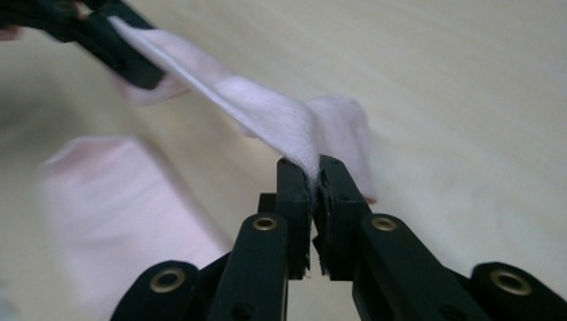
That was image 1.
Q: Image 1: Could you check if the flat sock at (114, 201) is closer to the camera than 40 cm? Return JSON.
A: {"estimate": true}
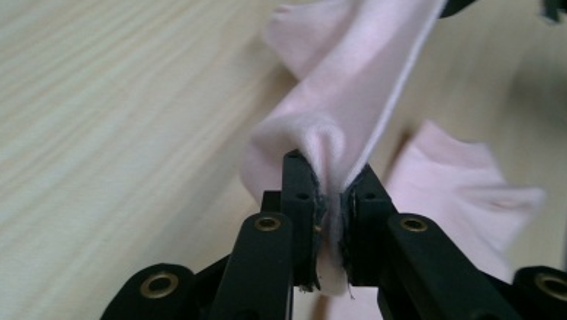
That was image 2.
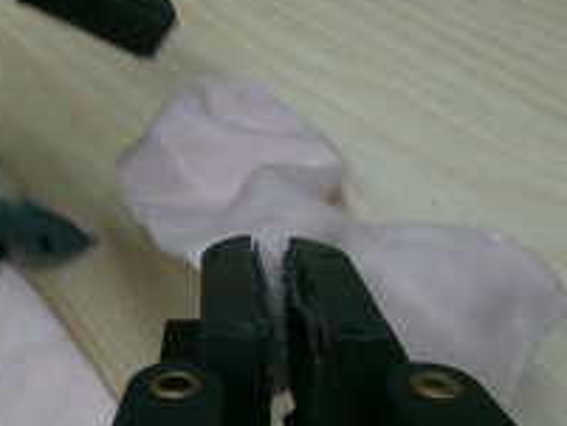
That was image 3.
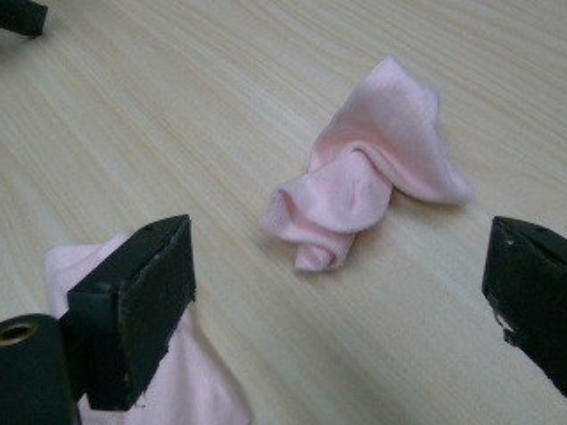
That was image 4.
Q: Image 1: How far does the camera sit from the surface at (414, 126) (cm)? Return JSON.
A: {"estimate_cm": 19.4}
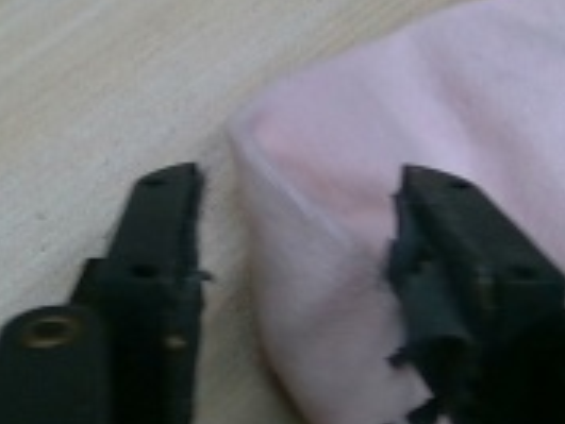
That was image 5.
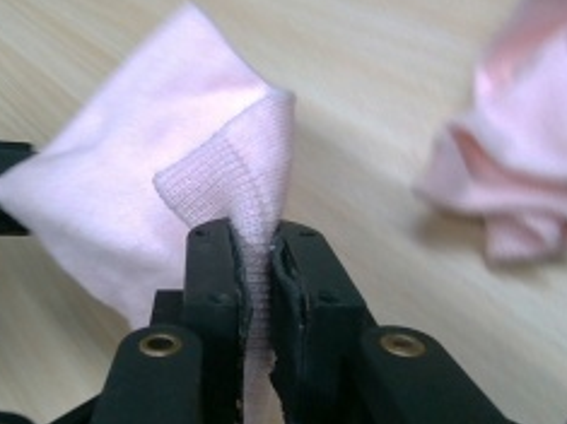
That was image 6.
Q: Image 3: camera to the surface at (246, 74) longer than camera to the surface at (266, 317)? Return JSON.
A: {"estimate": true}
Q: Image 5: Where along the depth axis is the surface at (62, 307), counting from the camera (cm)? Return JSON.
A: {"estimate_cm": 7.4}
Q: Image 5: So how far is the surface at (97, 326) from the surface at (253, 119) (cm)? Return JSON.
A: {"estimate_cm": 5.6}
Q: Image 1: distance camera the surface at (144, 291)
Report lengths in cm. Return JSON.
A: {"estimate_cm": 5.3}
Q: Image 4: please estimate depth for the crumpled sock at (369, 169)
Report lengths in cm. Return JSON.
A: {"estimate_cm": 18.0}
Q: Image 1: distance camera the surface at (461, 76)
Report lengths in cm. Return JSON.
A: {"estimate_cm": 20.4}
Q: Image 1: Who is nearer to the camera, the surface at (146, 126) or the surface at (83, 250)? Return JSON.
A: {"estimate": "surface at (83, 250)"}
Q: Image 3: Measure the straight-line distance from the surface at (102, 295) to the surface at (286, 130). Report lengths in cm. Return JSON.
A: {"estimate_cm": 8.2}
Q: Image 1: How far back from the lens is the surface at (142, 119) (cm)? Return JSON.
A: {"estimate_cm": 23.5}
